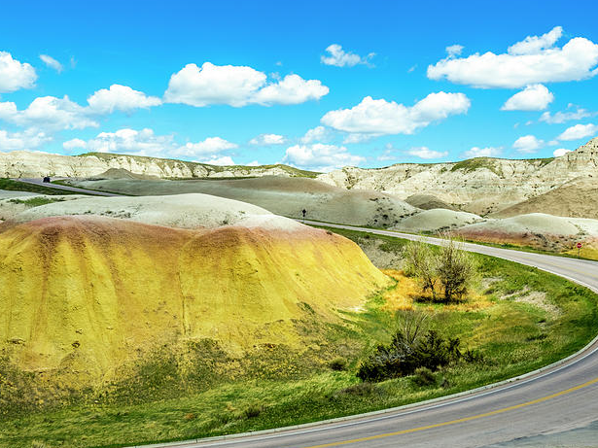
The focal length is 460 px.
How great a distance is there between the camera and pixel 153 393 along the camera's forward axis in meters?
30.0

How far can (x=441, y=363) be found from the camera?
101ft

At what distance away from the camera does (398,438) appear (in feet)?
65.2

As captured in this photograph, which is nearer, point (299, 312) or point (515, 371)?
point (515, 371)

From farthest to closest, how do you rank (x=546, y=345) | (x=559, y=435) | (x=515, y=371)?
(x=546, y=345) > (x=515, y=371) > (x=559, y=435)

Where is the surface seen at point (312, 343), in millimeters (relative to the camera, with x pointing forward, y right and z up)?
(37156, 1100, -9831)

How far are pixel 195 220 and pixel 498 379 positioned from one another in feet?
103

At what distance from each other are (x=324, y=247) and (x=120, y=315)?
23.8 m

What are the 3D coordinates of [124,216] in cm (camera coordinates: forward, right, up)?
(4558, -1744, 72)

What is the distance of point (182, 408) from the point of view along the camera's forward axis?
28.1 m

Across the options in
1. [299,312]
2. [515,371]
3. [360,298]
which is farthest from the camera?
[360,298]

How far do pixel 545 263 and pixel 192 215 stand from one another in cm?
4486

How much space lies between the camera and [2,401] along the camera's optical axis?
2748cm

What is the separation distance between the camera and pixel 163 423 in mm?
25831

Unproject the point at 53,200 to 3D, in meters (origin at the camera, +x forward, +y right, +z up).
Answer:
(51.02, -27.47, 2.55)

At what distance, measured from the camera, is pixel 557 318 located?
40.3 m

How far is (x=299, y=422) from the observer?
23.1 m

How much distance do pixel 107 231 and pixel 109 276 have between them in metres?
4.78

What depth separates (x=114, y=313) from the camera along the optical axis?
34.5 metres

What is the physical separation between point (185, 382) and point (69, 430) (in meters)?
7.95

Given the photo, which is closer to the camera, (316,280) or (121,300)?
(121,300)

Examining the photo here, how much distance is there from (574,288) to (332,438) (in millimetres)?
36633

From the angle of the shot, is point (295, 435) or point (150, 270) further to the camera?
point (150, 270)
